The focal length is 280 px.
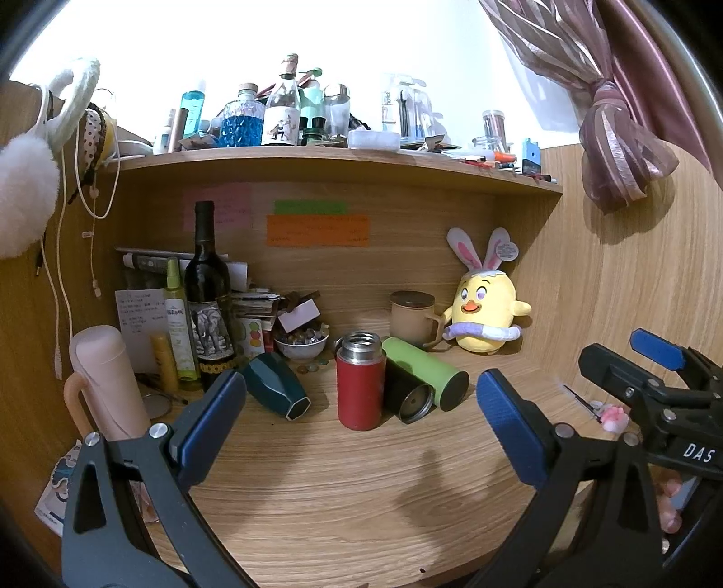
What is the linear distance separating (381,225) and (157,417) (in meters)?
0.54

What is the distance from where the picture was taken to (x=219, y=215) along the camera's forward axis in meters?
0.48

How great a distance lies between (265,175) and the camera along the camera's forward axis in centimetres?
42.2

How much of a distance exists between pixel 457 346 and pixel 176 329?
559mm

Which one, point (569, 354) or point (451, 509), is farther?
point (569, 354)

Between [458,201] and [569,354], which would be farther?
[458,201]

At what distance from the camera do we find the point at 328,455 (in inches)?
11.53

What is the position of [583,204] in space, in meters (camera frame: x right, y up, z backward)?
(0.394, 0.157, -0.359)

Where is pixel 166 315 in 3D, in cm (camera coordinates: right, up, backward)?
(-30.3, -3.4, -35.2)

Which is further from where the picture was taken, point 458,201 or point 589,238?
point 458,201

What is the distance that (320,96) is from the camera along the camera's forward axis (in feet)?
1.29

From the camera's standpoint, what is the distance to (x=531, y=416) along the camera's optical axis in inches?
2.82

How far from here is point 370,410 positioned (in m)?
0.33

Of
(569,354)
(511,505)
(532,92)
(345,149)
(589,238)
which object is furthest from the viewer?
(532,92)

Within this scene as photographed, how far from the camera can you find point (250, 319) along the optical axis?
0.43 meters

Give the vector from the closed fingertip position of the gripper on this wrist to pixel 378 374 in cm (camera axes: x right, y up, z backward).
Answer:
(2.0, -6.3, -19.2)

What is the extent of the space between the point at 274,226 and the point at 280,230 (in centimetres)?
1.7

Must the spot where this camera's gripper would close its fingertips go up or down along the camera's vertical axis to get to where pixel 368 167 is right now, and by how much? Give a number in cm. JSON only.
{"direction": "up", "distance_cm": 21.3}

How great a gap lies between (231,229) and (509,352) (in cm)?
65.2

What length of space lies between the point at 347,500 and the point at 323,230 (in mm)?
466

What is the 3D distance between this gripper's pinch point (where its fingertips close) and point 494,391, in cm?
6.3

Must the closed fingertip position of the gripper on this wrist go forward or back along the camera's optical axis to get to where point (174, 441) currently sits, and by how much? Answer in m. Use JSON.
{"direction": "back", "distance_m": 0.072}

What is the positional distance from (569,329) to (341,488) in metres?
0.47

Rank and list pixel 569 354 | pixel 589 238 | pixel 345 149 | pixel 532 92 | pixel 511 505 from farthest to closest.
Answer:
1. pixel 532 92
2. pixel 569 354
3. pixel 589 238
4. pixel 345 149
5. pixel 511 505

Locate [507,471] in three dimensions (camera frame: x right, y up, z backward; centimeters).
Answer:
(17.4, -21.2, -24.8)

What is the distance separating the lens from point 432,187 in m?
0.56

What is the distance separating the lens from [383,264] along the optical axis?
0.59 m
